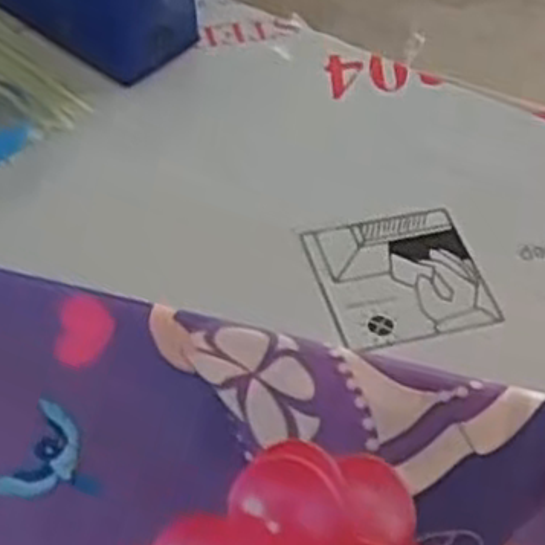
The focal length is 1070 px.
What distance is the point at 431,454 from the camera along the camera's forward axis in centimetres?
50.9

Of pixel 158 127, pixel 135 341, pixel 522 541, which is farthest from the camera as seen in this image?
pixel 158 127

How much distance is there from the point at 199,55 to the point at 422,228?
197mm

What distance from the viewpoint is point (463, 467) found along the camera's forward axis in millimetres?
508

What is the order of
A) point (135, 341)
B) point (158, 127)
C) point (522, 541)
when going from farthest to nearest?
point (158, 127) > point (135, 341) > point (522, 541)

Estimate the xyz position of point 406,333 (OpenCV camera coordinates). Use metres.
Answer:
(0.074, 0.033, 0.582)

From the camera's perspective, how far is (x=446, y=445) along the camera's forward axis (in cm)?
51.1

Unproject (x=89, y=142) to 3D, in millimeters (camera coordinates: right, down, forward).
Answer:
(-113, -81, 673)

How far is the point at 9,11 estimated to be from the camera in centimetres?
73.5

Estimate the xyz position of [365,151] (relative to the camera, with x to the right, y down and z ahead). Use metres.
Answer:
(0.060, -0.078, 0.686)

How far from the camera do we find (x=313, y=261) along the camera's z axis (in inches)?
24.13

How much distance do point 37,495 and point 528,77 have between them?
1.071 meters

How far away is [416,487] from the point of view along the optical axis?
0.504 metres

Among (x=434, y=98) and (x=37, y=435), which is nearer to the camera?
(x=37, y=435)

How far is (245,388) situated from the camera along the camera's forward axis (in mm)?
531

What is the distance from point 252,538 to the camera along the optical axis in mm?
498

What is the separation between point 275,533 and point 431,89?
1.069 feet

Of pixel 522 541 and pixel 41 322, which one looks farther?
pixel 41 322

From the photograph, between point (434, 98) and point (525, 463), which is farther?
point (434, 98)

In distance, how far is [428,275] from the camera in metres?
0.606

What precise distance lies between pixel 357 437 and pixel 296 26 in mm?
336

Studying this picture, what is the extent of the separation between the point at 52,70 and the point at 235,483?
320mm

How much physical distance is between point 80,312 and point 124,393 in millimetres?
51
